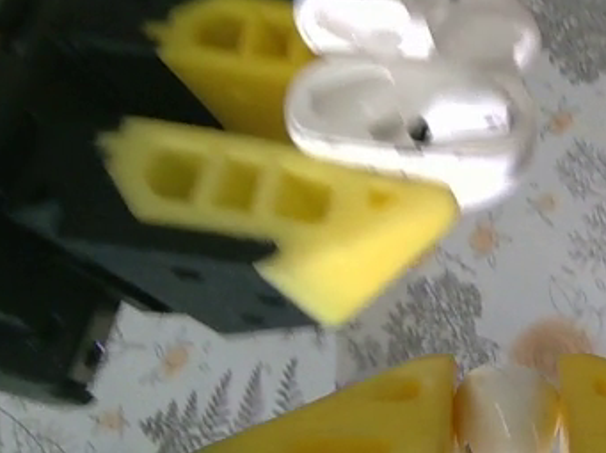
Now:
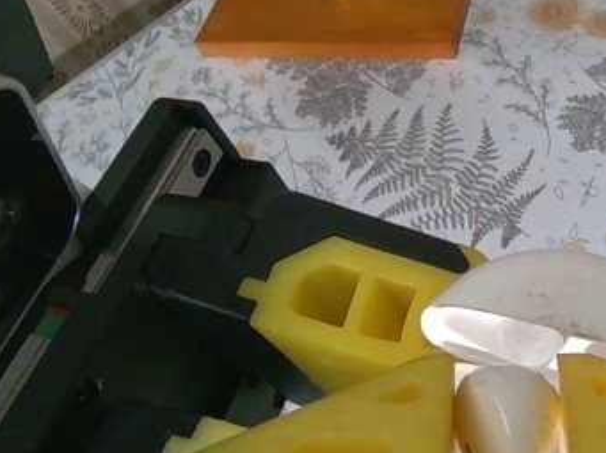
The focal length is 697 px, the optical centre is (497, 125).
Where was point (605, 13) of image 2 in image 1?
out of view
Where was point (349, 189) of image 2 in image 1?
hidden
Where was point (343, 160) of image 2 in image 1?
hidden
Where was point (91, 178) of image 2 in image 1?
hidden
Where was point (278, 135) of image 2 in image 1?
hidden
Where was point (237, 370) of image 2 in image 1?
moved
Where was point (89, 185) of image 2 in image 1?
hidden
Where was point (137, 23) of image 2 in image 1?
out of view
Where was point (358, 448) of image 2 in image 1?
on the gripper
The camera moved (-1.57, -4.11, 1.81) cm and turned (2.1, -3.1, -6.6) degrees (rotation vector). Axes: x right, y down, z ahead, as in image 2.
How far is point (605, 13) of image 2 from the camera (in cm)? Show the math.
Same point in image 1: out of view, so can't triangulate
Depth ≈ 51.5 cm
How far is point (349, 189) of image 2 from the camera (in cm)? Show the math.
Same point in image 1: hidden, so can't triangulate
Depth ≈ 45.7 cm
